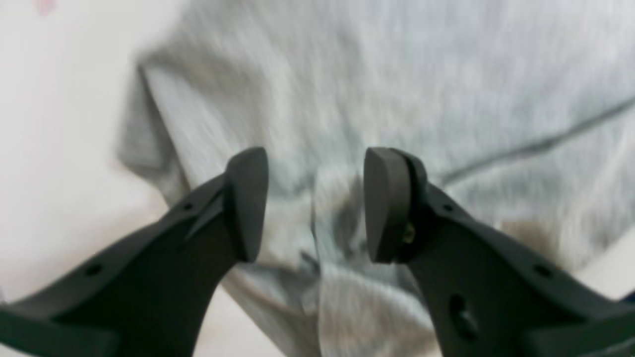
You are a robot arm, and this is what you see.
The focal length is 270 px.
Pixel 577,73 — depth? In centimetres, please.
17.3 cm or so.
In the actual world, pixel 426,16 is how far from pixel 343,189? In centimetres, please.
Straight line: 12.6 cm.
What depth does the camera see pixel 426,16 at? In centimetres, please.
Around 17.5 cm.
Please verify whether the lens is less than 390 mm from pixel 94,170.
yes
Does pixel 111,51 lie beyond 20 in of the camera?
no
